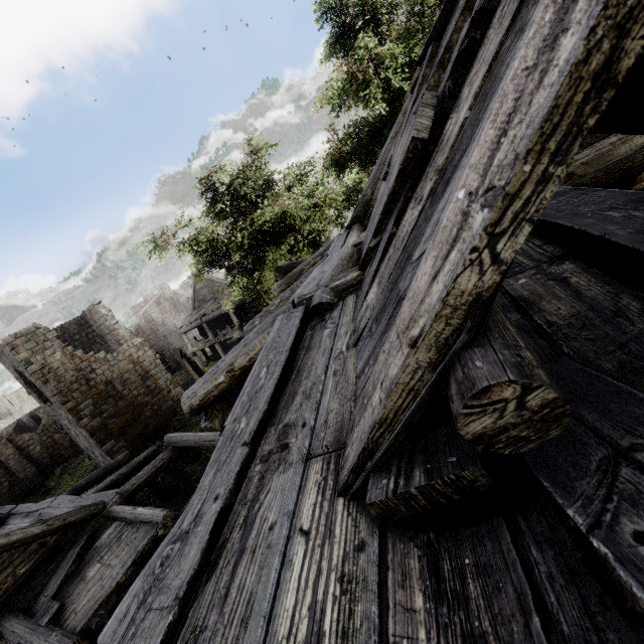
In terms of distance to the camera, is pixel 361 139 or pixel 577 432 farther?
pixel 361 139

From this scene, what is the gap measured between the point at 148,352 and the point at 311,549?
25.2 m

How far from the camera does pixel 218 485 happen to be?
67.6 inches

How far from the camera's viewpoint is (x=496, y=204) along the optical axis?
27.6 inches

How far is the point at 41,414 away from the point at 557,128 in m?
51.2

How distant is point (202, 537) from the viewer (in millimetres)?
1452

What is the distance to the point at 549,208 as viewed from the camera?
90.0 inches

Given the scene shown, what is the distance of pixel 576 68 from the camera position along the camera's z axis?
573 millimetres

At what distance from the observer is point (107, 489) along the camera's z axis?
1004 cm

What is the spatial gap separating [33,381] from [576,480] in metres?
26.3

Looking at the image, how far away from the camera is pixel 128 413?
840 inches

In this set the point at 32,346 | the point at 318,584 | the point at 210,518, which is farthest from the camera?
the point at 32,346

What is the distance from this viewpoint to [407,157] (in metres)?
2.05

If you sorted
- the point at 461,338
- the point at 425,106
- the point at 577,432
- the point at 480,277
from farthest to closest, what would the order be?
the point at 425,106, the point at 577,432, the point at 461,338, the point at 480,277

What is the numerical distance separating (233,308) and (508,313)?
26222 mm

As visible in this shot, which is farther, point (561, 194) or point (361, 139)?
point (361, 139)

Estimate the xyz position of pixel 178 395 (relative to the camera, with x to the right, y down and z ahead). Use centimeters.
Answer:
(-1067, 551, 2397)

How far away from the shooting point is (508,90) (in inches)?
32.1

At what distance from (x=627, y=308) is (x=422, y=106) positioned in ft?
5.10

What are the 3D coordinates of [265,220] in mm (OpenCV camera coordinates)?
(-2397, -4264, 13578)

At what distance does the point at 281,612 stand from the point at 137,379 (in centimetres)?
2482

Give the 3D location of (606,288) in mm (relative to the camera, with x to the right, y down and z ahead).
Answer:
(1322, -157, 1498)

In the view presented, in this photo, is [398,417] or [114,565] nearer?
[398,417]
